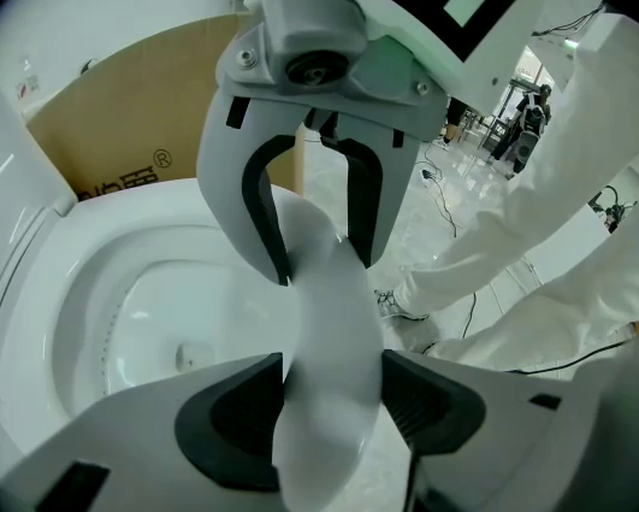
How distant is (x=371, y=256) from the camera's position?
0.123 metres

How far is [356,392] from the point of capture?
76 millimetres

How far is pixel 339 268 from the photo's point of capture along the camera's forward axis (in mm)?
113

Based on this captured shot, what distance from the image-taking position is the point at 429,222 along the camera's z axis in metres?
0.913

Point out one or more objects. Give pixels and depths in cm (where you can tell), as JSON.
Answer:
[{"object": "bowl", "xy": [136, 309]}, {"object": "toilet seat", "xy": [330, 309], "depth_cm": 10.1}]

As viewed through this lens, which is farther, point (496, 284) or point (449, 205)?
point (449, 205)

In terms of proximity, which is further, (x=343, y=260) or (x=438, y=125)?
(x=343, y=260)

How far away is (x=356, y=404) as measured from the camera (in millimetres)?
73

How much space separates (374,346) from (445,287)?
44.3 centimetres

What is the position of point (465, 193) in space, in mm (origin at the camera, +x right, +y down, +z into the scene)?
(1231, -552, 1256)

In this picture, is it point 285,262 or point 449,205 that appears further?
point 449,205

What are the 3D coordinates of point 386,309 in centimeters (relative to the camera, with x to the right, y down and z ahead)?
(22.3, 17.6, 56.7)

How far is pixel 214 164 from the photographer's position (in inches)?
2.73

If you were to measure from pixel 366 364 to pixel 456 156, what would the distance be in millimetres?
2873

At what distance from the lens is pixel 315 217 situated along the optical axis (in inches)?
5.83

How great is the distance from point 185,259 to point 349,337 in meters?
0.191

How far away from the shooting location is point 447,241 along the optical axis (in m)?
0.847

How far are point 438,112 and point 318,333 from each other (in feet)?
0.445
